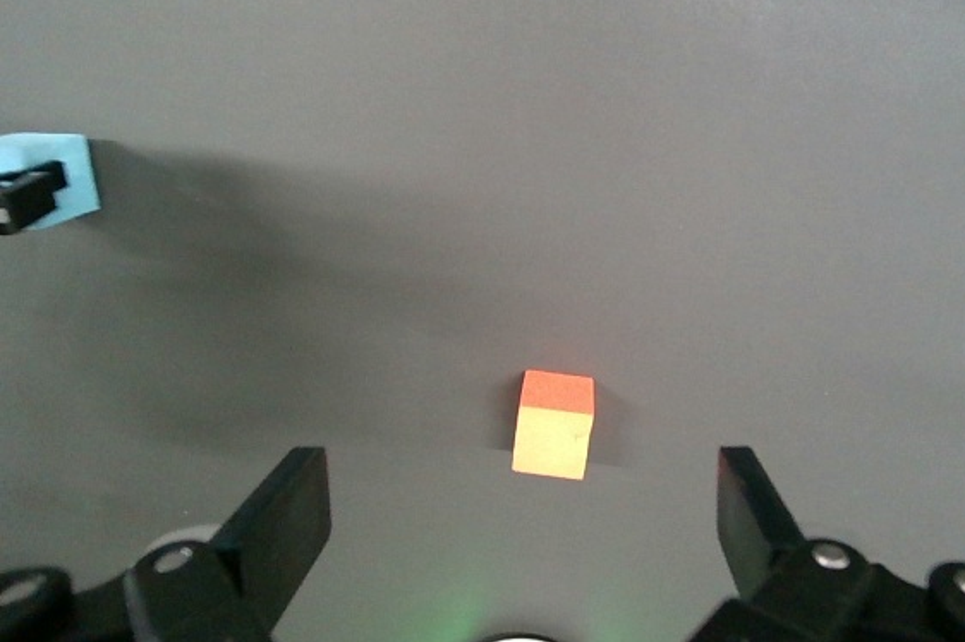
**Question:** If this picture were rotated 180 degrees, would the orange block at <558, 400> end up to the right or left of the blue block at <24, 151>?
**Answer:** left

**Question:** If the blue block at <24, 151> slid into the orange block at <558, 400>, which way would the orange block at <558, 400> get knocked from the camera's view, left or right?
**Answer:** right

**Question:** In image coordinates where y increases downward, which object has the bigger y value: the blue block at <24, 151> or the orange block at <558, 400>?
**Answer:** the orange block

